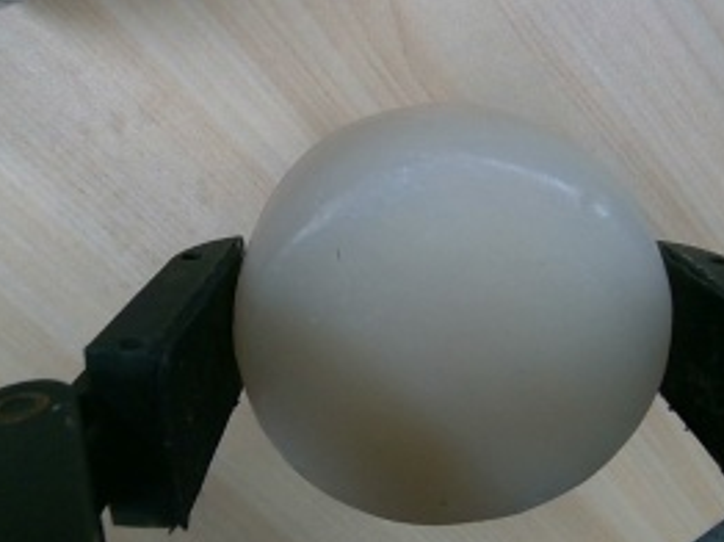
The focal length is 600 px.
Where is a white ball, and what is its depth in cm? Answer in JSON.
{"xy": [451, 327], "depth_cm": 7.6}
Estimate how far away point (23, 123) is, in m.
0.160
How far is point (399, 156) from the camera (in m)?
0.073
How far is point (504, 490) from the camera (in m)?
0.083
